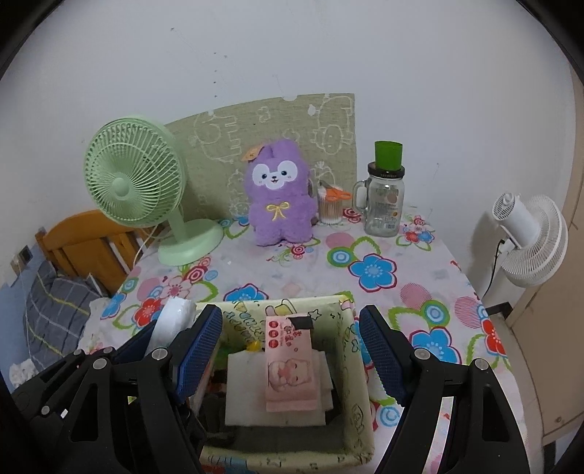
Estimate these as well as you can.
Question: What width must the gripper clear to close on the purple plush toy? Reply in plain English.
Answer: A grasp on the purple plush toy requires a jaw opening of about 4.7 in.

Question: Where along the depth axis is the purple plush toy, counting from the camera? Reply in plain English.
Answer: The distance from the camera to the purple plush toy is 16.5 in.

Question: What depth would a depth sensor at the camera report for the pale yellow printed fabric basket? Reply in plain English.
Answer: In camera coordinates, the pale yellow printed fabric basket has a depth of 8.6 in.

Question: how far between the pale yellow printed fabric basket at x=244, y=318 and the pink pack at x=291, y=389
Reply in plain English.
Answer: As the crow flies, the pale yellow printed fabric basket at x=244, y=318 to the pink pack at x=291, y=389 is 3.6 in.

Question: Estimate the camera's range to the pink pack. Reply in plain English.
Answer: The camera is separated from the pink pack by 5.9 in.

